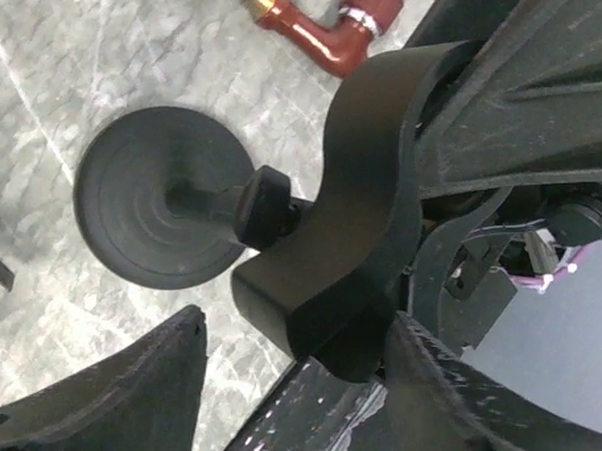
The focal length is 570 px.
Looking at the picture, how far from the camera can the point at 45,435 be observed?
67mm

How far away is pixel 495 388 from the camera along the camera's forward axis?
9.1cm

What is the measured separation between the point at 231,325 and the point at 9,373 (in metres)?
0.132

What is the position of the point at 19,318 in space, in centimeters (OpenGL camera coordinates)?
(-15.8, -5.3, -32.2)

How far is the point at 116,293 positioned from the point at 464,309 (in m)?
0.271

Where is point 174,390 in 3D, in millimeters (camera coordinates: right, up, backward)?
(-24, -32, -109)

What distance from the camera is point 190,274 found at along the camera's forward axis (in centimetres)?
35.1

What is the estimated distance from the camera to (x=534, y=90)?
13.7 cm

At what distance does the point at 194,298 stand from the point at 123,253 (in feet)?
0.187

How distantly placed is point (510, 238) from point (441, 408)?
0.409 m

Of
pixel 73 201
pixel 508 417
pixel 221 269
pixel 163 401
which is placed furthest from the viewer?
pixel 221 269

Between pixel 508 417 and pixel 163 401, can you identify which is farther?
pixel 163 401

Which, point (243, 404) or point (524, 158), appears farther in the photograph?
point (243, 404)

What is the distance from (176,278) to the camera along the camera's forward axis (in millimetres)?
347

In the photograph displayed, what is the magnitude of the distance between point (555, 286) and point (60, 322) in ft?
1.345

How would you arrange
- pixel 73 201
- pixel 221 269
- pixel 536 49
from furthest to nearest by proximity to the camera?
1. pixel 221 269
2. pixel 73 201
3. pixel 536 49

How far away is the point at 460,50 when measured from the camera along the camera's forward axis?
0.505ft

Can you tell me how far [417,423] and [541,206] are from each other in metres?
0.332

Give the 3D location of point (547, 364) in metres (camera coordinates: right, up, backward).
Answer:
(0.228, -0.129, -0.512)

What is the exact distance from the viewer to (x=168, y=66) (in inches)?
13.63

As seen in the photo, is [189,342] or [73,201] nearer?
[189,342]

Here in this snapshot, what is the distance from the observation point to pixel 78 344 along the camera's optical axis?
337 millimetres

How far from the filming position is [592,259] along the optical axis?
0.525 meters
